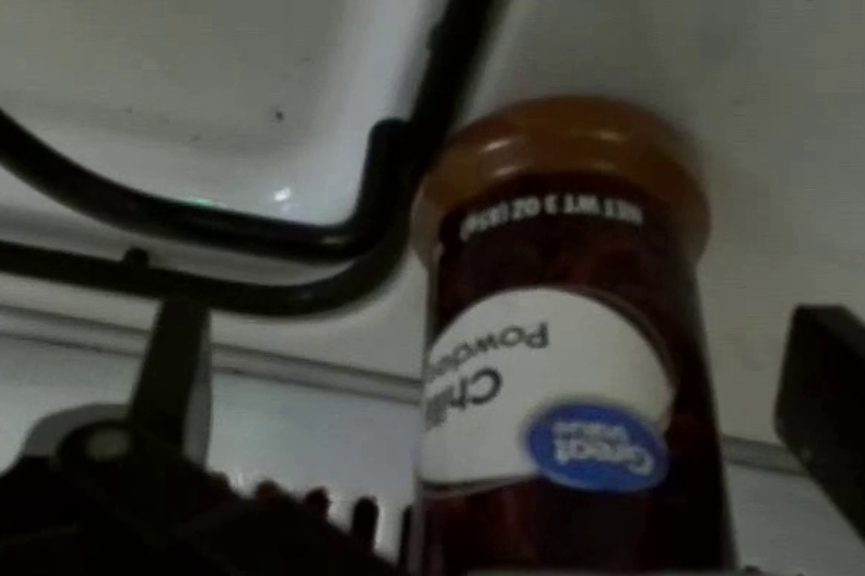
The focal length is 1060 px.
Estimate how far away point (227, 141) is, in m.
0.22
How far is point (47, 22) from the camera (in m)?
0.20
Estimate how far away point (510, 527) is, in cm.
12.8
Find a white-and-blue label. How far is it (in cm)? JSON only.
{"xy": [594, 447], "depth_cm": 13.1}
